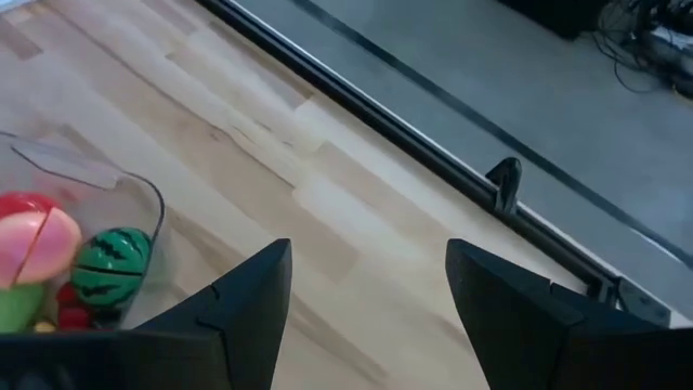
How far is the small watermelon @ (x=114, y=255) from the fingertips, broken down into sideways, up-down and forward-back?
17.7 cm to the left / 7.5 cm down / 12.4 cm forward.

Under 50 cm from my fingertips to the red cherry @ (x=17, y=200)? Yes or no?
Yes.

